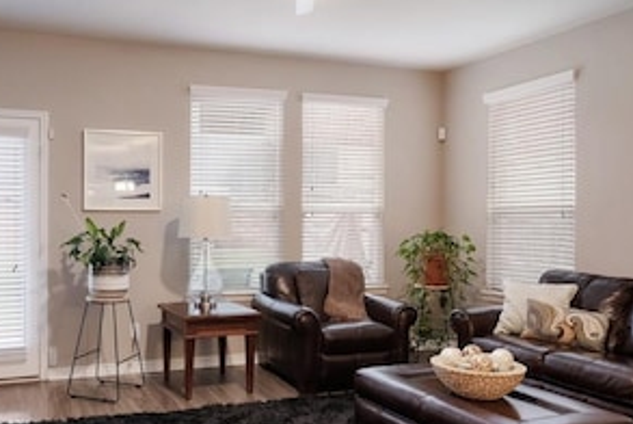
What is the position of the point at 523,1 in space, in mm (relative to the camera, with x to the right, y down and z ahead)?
(1376, -1449, 4570)

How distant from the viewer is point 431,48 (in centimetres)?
565

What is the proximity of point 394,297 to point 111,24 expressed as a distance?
3650 mm

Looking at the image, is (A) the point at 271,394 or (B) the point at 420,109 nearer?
(A) the point at 271,394

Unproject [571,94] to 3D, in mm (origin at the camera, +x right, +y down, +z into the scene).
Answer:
(1952, -921, 5275)

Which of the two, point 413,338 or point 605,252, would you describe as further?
point 413,338

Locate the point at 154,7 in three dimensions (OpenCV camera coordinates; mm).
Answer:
(-1165, -1438, 4168)

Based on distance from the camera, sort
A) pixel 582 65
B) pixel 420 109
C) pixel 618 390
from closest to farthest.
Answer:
pixel 618 390 → pixel 582 65 → pixel 420 109

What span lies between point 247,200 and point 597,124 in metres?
2.79

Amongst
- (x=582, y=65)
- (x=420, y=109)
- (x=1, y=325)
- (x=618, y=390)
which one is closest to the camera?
(x=618, y=390)

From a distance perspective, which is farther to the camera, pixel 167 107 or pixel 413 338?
pixel 413 338

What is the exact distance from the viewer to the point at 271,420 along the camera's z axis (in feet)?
12.3

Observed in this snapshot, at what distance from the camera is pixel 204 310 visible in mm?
4397

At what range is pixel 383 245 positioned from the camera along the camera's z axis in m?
6.10

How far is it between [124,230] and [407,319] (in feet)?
7.74

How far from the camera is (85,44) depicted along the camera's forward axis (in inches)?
185

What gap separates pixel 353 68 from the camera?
601 cm

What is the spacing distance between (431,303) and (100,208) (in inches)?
130

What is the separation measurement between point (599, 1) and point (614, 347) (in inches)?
93.5

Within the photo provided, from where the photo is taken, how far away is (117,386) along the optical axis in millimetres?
4391

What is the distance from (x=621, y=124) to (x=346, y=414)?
292cm

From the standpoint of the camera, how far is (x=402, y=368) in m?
3.57

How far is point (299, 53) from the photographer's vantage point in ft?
18.2
